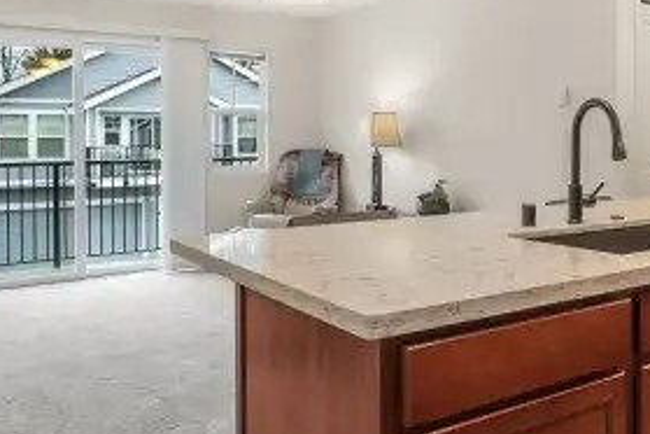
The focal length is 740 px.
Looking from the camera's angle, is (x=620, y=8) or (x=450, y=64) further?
(x=450, y=64)

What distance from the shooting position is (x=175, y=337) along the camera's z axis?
478 centimetres

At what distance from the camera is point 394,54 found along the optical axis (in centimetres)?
631

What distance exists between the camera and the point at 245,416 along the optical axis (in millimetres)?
1735

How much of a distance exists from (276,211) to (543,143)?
299 cm

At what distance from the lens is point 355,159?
7039 millimetres

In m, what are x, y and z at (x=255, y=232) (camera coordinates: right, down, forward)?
(-0.19, 0.04, 2.17)

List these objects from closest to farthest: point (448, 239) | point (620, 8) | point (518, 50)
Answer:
point (448, 239) → point (620, 8) → point (518, 50)

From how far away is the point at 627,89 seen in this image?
13.8ft

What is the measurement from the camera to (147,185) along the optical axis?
744 centimetres

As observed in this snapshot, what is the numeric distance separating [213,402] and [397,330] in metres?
2.58

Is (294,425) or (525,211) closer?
(294,425)

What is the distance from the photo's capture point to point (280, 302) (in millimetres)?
1470

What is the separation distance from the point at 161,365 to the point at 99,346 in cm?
63

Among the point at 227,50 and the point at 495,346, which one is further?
the point at 227,50

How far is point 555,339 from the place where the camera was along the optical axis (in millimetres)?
1391

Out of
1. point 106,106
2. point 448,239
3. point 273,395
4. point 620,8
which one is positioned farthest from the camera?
point 106,106

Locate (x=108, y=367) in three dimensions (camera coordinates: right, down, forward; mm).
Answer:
(-1115, 774, 4214)

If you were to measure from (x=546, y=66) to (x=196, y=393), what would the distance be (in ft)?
9.48

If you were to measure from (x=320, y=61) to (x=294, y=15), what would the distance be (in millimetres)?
532

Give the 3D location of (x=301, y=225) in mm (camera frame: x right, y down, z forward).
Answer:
(-68, 21, 2529)

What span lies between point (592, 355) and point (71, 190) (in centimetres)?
592

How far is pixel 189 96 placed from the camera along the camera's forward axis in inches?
269
